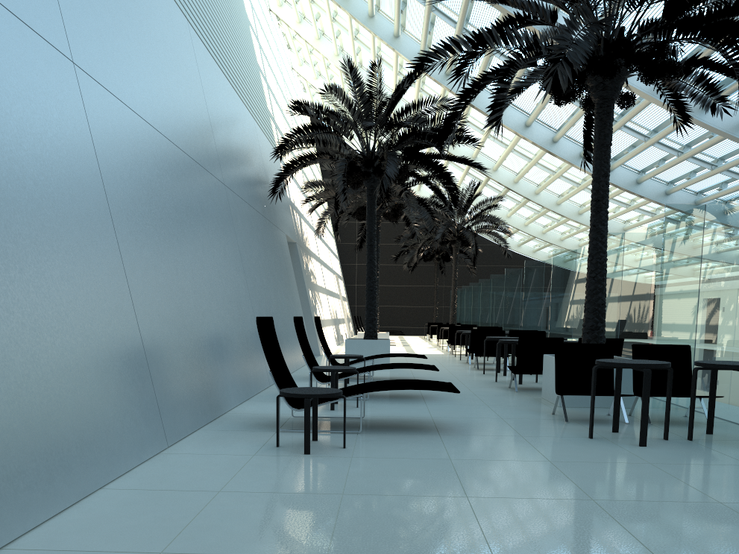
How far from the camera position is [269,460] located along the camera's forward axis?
5089 millimetres

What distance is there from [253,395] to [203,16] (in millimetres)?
7065

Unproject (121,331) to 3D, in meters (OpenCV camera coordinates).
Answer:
(-1.99, 0.43, 5.19)

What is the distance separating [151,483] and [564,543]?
2.76 metres

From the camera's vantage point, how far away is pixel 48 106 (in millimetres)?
5022

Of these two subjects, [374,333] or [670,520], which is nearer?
[670,520]

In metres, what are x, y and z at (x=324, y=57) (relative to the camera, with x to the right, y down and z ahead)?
(-1.92, -9.04, 29.43)

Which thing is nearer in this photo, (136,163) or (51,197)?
(51,197)

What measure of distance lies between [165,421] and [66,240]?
180cm

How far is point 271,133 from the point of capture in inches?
739

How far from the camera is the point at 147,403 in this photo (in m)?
5.32

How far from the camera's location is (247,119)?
14.8m

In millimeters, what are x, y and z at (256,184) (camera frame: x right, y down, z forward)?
(-2349, -1881, 14096)

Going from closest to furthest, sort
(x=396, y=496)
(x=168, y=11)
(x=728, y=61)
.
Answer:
(x=396, y=496), (x=728, y=61), (x=168, y=11)

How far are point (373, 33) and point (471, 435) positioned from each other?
17.4m

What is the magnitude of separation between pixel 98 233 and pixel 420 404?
4.80m

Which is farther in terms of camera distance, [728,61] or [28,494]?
[728,61]

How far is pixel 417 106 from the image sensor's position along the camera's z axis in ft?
49.3

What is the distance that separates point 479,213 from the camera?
27.6 meters

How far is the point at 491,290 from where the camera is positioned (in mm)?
22768

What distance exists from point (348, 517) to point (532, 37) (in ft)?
22.9

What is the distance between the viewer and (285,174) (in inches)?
579

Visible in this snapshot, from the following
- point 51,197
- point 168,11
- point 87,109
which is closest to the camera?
point 51,197
